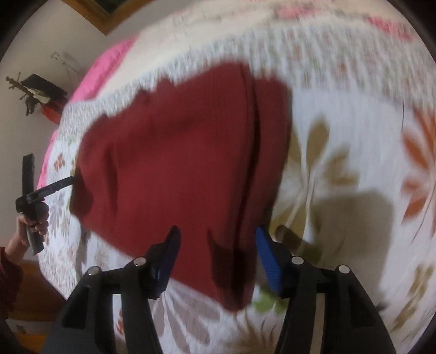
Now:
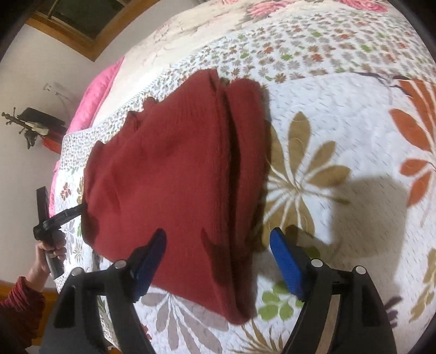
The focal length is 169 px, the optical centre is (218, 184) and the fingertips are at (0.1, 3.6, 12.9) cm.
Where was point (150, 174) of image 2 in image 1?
[159, 155]
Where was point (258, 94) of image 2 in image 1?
[284, 94]
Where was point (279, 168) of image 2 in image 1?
[295, 169]
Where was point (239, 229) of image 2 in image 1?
[250, 222]
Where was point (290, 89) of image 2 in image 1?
[315, 96]
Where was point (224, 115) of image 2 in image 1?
[250, 109]
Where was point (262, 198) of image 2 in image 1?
[274, 195]
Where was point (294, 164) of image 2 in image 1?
[309, 167]
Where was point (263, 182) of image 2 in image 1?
[277, 179]
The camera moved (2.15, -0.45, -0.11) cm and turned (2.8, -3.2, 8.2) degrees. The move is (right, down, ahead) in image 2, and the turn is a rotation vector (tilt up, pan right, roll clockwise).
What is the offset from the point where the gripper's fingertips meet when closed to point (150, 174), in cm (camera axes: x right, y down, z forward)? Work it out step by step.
Same point in image 1: (159, 155)
Lens distortion: too large to triangulate
Depth ≈ 20.6 cm
Right of the camera ≈ -8.8 cm
Down from the camera ≈ -1.3 cm
From the fingertips = (right, down, depth) - fingertips = (-8.8, -1.3, 20.6) - (0.1, 3.6, 12.9) = (-8.9, -4.9, 7.7) cm
Between the fingers? no
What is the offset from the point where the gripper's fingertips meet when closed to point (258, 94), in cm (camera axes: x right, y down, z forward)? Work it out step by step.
Same point in image 1: (284, 94)
Lens distortion: too large to triangulate
Depth ≈ 13.9 cm
Right of the camera ≈ 3.8 cm
Down from the camera ≈ -8.5 cm
From the fingertips = (right, down, depth) - fingertips = (3.8, -8.5, 13.9) - (0.1, 3.6, 12.9) = (3.7, -12.1, 1.0) cm
Between the fingers? no
